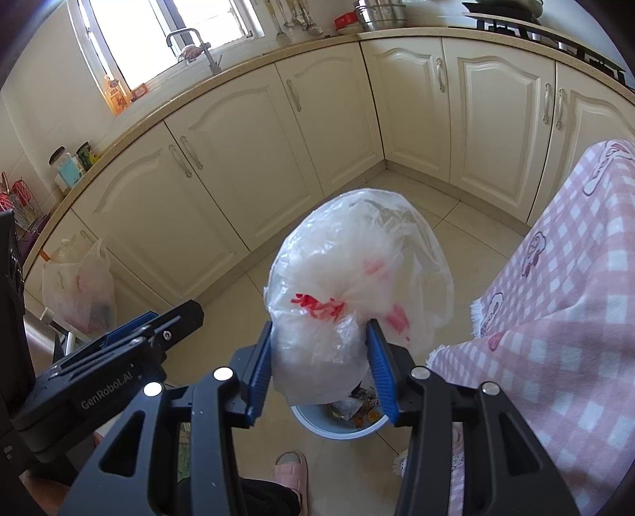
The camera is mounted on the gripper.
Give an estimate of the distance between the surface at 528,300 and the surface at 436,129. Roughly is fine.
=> 0.93 m
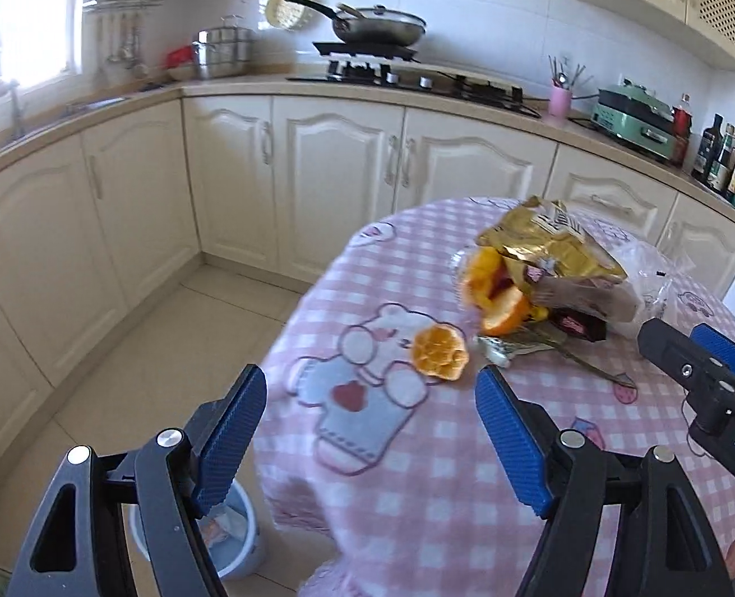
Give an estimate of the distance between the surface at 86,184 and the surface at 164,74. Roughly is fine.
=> 1.01 m
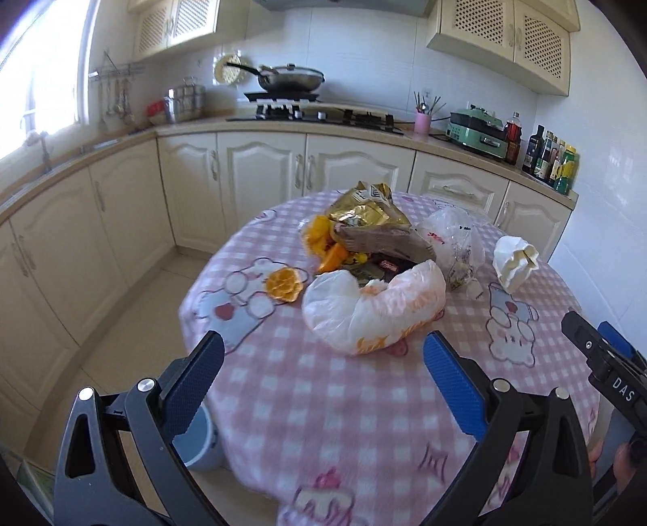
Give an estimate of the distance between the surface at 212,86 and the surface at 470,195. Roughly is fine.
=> 1.65 m
